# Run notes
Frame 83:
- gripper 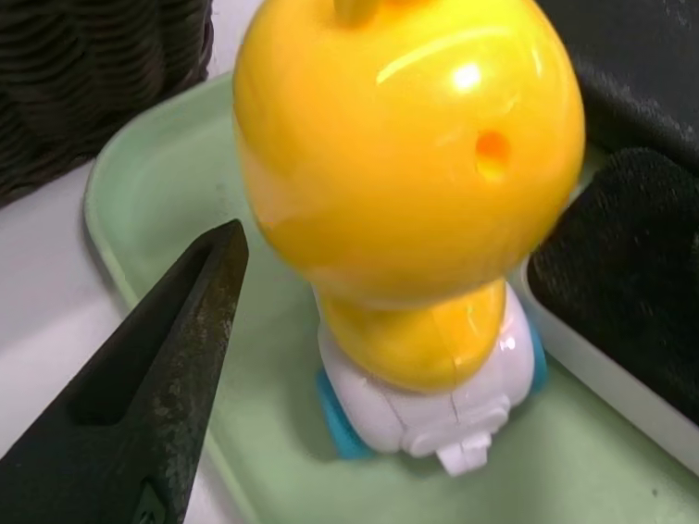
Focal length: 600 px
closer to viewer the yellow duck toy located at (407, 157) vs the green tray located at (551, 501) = The yellow duck toy.
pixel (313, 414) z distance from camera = 16.7 centimeters.
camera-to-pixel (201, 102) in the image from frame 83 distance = 21.0 centimeters.
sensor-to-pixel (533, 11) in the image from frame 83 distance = 7.3 centimeters.
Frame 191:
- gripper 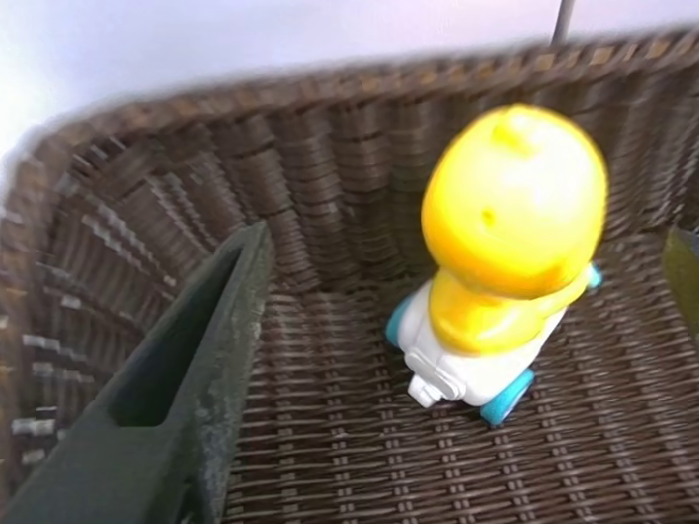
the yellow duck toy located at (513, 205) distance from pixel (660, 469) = 14.7 centimeters.
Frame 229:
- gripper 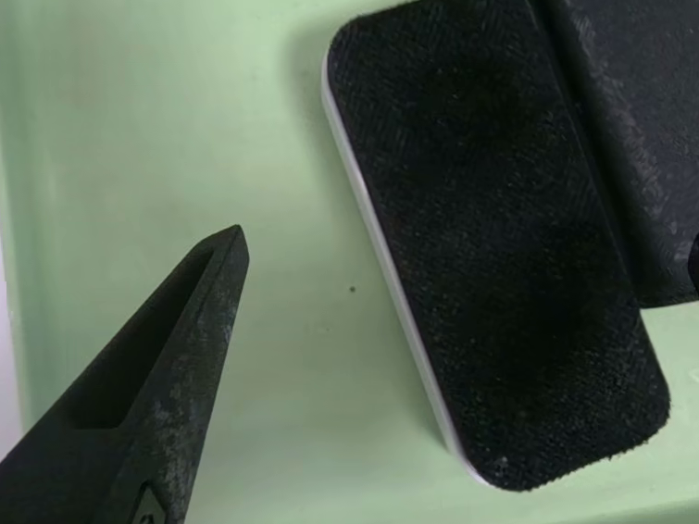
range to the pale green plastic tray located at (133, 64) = 17.9 centimeters.
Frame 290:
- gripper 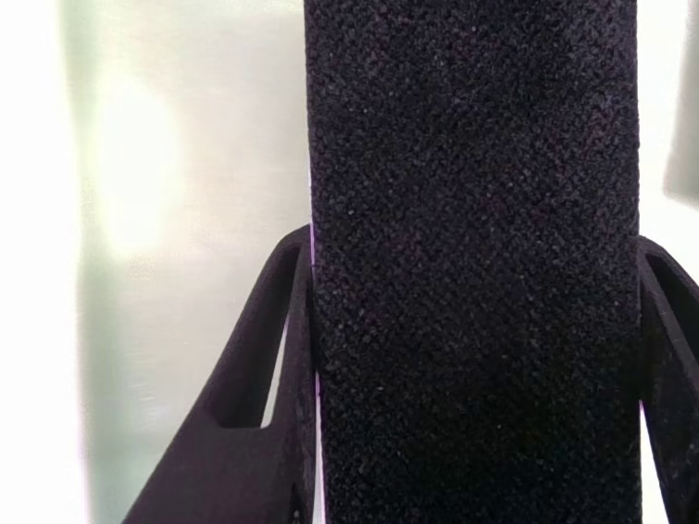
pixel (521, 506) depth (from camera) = 10.3 centimeters.
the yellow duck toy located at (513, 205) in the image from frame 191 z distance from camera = 14.6 centimeters.
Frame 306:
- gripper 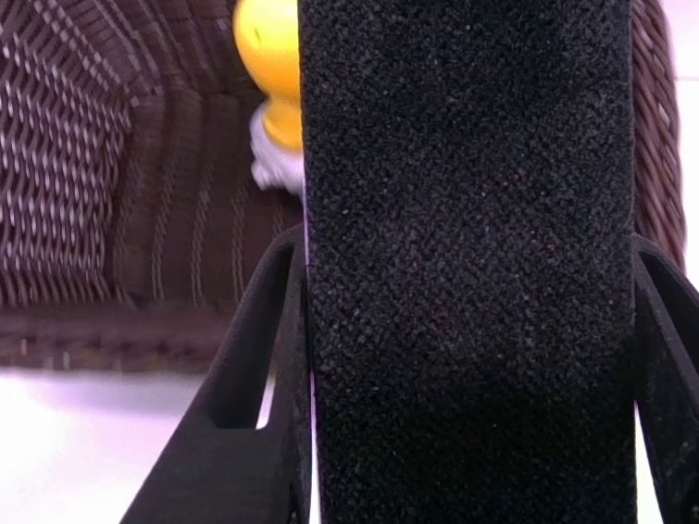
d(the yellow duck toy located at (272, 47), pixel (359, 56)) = 13.4 centimeters.
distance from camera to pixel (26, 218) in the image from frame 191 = 18.9 centimeters.
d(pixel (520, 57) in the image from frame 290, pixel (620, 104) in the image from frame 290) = 1.9 centimeters.
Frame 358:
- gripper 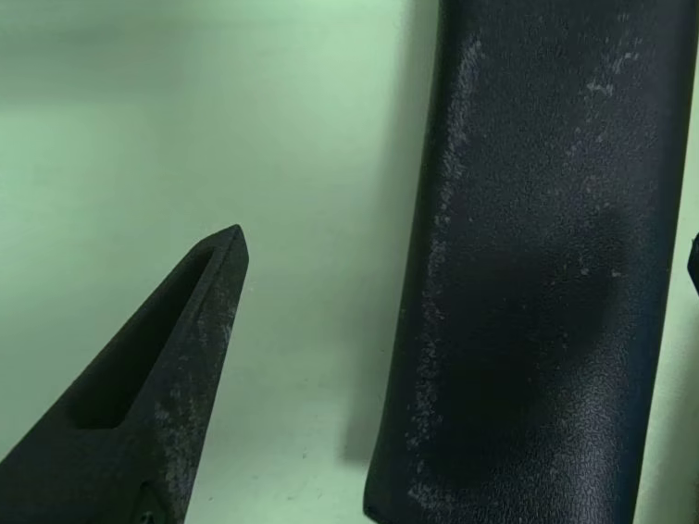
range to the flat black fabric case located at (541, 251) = 14.6 centimeters.
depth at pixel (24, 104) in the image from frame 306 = 28.7 centimeters.
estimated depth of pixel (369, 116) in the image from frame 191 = 21.0 centimeters.
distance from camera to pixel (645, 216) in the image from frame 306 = 21.7 centimeters.
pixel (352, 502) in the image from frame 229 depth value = 17.4 centimeters.
